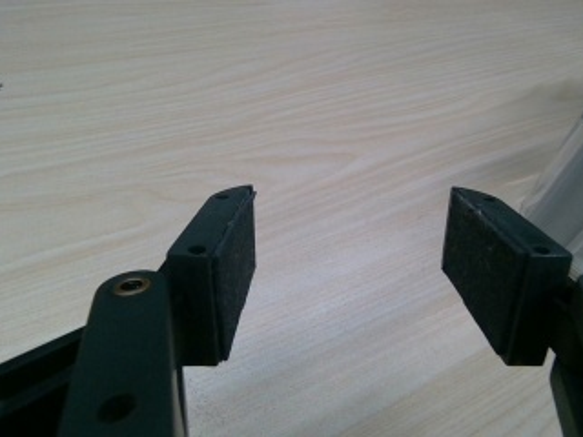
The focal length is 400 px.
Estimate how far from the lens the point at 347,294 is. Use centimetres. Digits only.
17.8
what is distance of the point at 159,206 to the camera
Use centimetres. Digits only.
20.9
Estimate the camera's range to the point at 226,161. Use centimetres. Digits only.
23.5
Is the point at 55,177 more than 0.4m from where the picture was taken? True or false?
False.
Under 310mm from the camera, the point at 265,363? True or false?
True.
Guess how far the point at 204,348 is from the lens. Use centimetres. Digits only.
8.2
